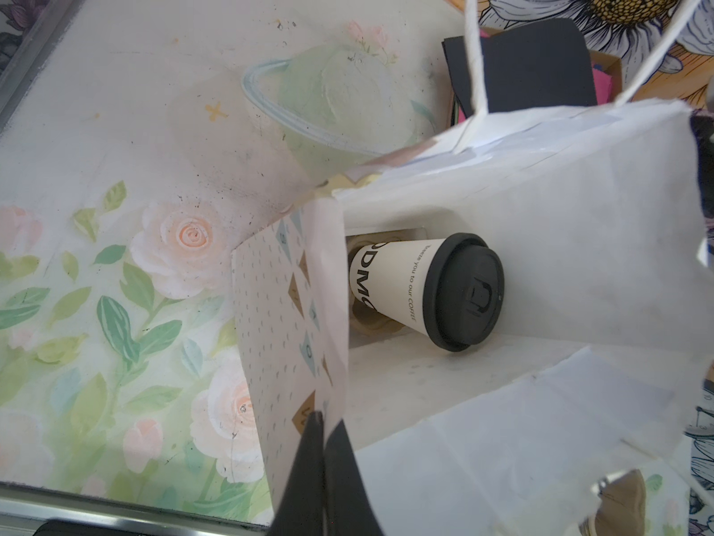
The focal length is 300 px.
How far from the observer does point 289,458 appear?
0.121 m

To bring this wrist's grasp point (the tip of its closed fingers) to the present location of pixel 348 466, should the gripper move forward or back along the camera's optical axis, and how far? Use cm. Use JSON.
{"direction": "back", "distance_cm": 2.4}

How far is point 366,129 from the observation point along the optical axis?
397mm

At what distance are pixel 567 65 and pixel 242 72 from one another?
0.446 metres

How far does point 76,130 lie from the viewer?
257 millimetres

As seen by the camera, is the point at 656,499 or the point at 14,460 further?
the point at 656,499

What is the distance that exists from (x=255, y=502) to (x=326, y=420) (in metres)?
0.292

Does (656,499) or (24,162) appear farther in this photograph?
(656,499)

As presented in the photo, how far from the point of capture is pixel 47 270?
239 mm

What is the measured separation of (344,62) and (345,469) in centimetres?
43.9

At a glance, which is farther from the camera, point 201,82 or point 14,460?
point 201,82

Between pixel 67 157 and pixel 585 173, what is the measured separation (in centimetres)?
41.7

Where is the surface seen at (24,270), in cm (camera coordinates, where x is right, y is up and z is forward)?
(-28.9, -0.3, 23.2)

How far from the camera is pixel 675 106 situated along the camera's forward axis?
153 mm

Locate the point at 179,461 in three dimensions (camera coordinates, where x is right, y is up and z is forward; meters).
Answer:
(-0.168, -0.171, 0.272)

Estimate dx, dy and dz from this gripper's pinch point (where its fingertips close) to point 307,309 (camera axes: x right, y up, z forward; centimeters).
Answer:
(-0.9, 3.3, 1.6)

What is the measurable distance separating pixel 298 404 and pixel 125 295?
0.247m

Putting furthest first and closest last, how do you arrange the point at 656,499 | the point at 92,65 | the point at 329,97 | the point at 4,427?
the point at 656,499 > the point at 329,97 > the point at 92,65 > the point at 4,427

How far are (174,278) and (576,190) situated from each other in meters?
0.335

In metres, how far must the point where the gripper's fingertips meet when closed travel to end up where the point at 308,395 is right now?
0.015

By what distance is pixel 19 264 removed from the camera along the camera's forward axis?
9.08 inches

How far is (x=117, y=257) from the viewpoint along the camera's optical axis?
262mm

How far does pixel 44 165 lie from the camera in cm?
24.4

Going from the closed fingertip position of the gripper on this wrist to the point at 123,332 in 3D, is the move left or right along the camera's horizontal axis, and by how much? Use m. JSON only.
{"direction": "left", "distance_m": 0.208}

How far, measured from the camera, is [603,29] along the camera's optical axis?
19.62 inches

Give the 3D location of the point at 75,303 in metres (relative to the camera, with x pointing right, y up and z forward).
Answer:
(-0.254, -0.030, 0.246)

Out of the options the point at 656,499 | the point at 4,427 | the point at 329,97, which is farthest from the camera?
the point at 656,499
